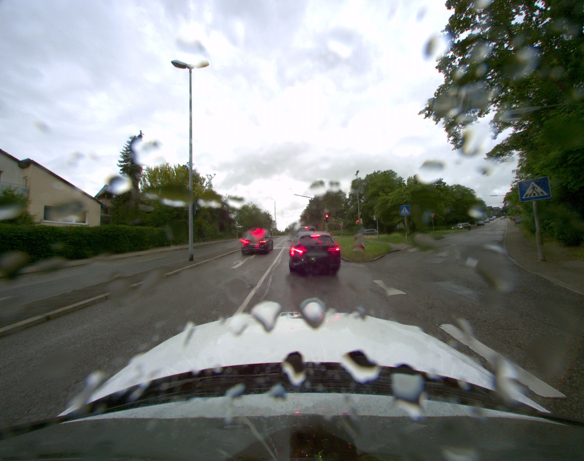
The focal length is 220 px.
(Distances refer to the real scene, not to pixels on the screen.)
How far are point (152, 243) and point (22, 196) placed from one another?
382 inches

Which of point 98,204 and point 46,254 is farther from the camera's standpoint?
point 98,204

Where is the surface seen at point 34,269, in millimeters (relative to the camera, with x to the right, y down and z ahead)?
(-12572, 1894, 10485)

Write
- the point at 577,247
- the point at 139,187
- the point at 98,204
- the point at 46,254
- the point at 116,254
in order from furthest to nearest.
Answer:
1. the point at 139,187
2. the point at 98,204
3. the point at 116,254
4. the point at 46,254
5. the point at 577,247

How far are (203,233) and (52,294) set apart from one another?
99.1 feet

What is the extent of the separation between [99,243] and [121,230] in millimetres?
2096

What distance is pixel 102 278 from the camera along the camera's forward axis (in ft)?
25.4

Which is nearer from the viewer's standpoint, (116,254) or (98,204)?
(116,254)

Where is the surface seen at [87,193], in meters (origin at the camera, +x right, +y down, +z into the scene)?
(-22.09, -3.71, 23.14)

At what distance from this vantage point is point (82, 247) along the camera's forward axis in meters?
14.7

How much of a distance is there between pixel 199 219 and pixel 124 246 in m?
21.3

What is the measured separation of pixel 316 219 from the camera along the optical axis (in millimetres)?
75192

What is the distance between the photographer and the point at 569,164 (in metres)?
7.04

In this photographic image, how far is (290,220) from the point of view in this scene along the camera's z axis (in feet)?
24.5

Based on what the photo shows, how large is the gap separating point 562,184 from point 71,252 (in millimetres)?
25374

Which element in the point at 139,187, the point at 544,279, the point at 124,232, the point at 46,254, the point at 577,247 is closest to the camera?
the point at 544,279

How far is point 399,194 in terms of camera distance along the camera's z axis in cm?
2086

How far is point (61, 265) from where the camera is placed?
11.8m

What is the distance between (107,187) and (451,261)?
47680 millimetres

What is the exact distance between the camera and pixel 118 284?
6.04 metres

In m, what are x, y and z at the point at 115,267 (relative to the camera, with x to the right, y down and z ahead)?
(-8.66, 1.81, 10.50)

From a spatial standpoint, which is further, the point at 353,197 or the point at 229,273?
the point at 353,197

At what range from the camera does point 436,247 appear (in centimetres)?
1514
